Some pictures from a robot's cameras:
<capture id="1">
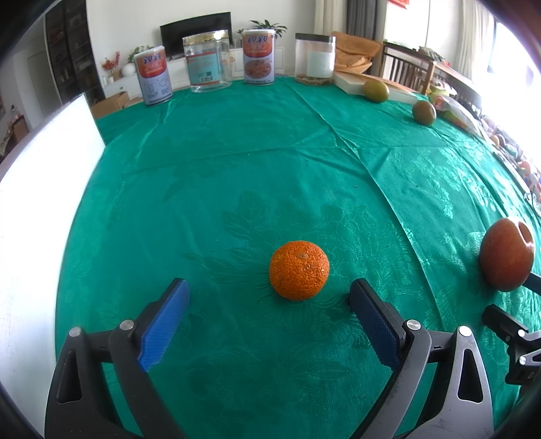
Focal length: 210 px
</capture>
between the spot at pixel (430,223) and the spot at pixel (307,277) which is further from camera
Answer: the spot at pixel (430,223)
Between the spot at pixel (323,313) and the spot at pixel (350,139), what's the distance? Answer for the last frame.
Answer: 194 mm
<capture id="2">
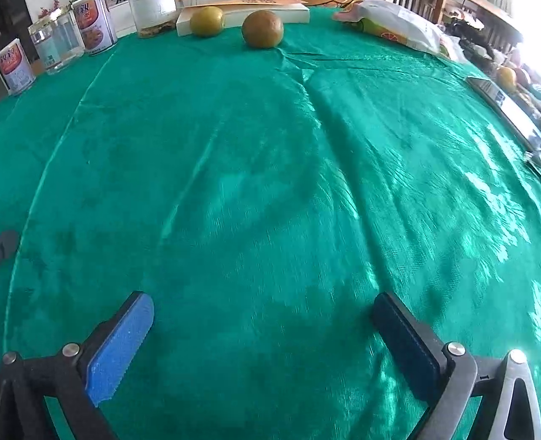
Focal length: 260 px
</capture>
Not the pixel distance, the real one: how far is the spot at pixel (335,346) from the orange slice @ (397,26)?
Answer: 397 mm
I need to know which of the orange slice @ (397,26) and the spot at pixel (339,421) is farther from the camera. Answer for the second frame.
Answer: the orange slice @ (397,26)
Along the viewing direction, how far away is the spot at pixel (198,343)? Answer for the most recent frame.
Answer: 103 mm
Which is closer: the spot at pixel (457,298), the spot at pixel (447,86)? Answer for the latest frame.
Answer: the spot at pixel (457,298)
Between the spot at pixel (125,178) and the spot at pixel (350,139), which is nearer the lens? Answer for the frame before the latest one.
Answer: the spot at pixel (125,178)
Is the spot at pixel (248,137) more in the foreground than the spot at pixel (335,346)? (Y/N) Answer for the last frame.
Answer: N
